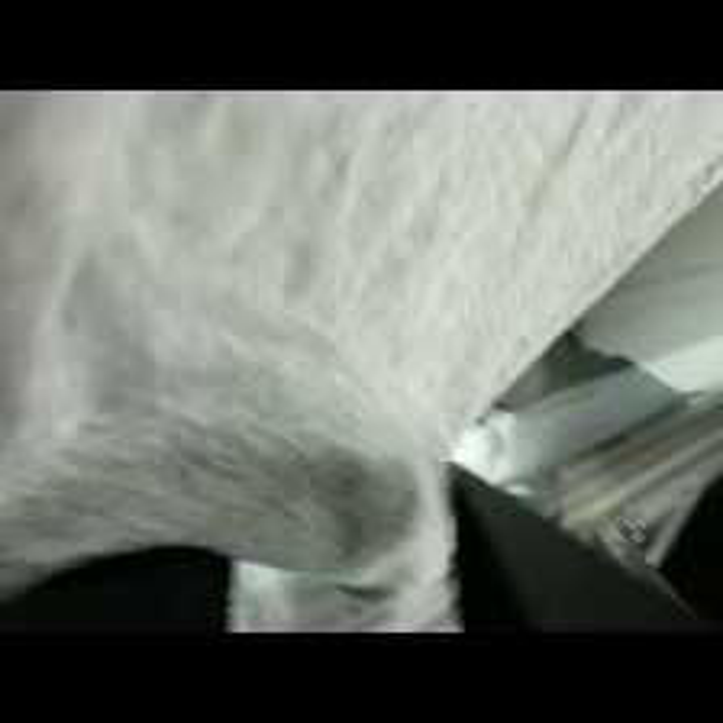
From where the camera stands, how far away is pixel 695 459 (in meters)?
0.41

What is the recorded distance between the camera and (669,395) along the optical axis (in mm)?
339

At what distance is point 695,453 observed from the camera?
1.315 feet

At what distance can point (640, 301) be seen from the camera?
28.0cm

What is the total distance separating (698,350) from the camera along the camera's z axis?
0.33 m

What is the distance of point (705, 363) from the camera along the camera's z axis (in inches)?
13.42
